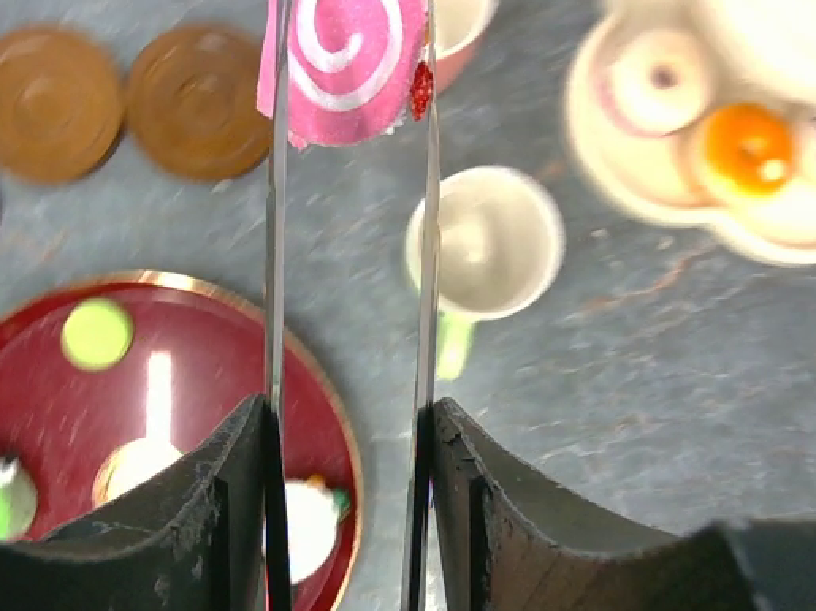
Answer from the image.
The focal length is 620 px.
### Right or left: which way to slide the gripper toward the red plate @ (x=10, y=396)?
That's left.

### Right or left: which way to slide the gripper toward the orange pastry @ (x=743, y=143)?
That's right.

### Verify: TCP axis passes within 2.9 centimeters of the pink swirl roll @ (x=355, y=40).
no

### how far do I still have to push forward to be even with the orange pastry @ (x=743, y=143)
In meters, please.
The orange pastry @ (x=743, y=143): 0.271 meters.

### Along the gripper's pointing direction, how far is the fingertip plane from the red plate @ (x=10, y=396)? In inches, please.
Approximately 6.4 inches.

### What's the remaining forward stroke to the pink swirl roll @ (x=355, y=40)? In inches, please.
About 2.7 inches, forward only.

